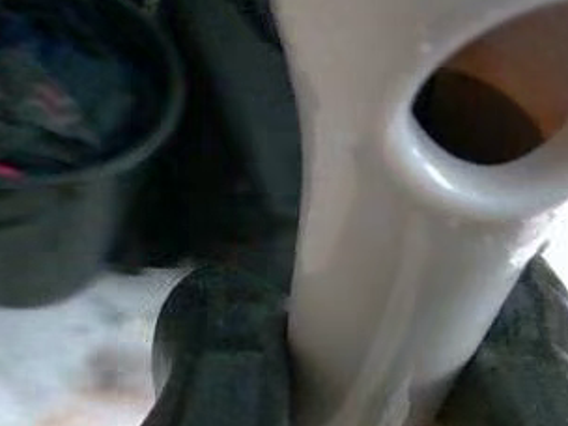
Seen from the camera, the surface at x=552, y=370 lies at a depth of 0.07 meters.
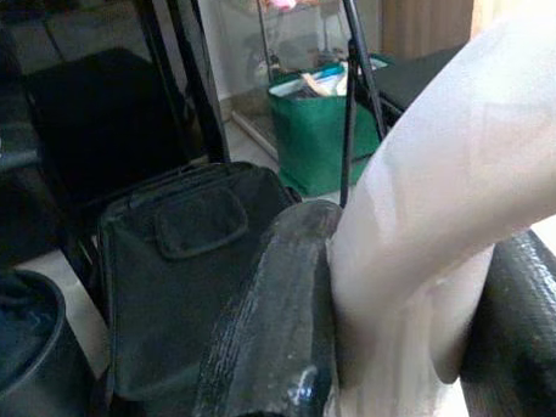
Seen from the camera, the surface at x=472, y=354 lies at a depth of 0.07 meters.
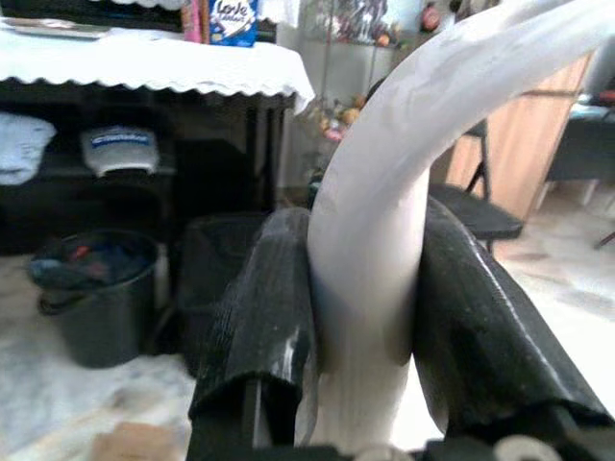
Seen from the camera, the dark bucket at pixel x=90, y=292 lies at a depth of 0.84 meters.
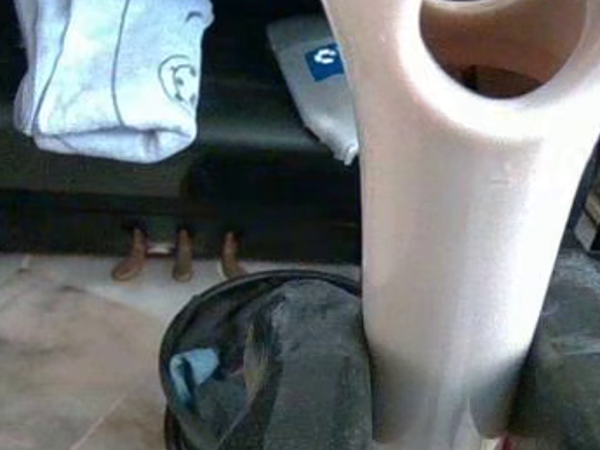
Seen from the camera, the surface at x=82, y=39 lies at a depth of 0.67 meters.
